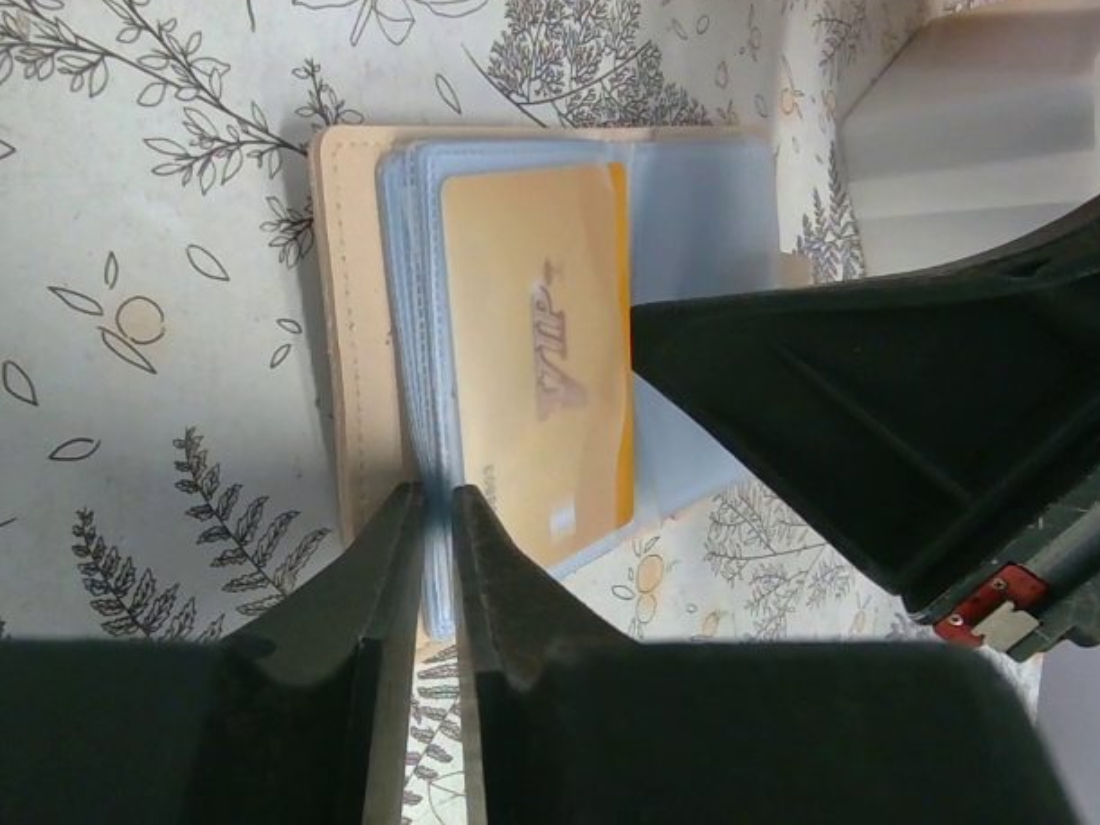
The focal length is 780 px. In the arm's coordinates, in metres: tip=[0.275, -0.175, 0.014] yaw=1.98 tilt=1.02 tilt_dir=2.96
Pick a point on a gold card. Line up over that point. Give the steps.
Gold card: pixel (533, 222)
Going straight down, the gripper lands at: (439, 498)
Gap right in the picture ≈ 0.020 m
Gap up in the picture ≈ 0.053 m
Picture right, in the arm's axes = (cos(yaw), sin(yaw)) = (cos(1.98), sin(1.98)) = (-0.398, 0.917)
Picture up, in the arm's axes = (-sin(yaw), cos(yaw)) = (-0.917, -0.398)
Move = gap right × picture right + gap up × picture up = 0.020 × (-0.398, 0.917) + 0.053 × (-0.917, -0.398) = (-0.057, -0.003) m
Target = tip + move = (0.275, -0.175) + (-0.057, -0.003) = (0.218, -0.178) m
Distance to move = √((-0.057)² + (-0.003)²) = 0.057 m
Lined up to begin with (within 0.02 m)? 0.057 ≥ 0.02, so no
